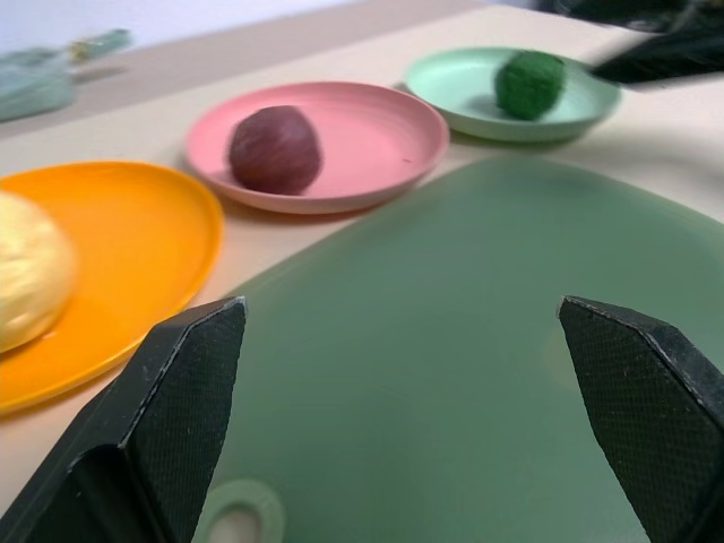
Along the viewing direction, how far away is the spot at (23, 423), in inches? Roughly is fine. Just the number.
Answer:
7
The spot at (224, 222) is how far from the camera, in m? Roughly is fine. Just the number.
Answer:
0.30
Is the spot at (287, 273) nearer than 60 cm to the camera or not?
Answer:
yes
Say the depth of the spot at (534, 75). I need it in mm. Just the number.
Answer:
363
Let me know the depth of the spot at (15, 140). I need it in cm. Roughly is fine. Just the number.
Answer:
40
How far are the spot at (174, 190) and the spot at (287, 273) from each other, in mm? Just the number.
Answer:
109
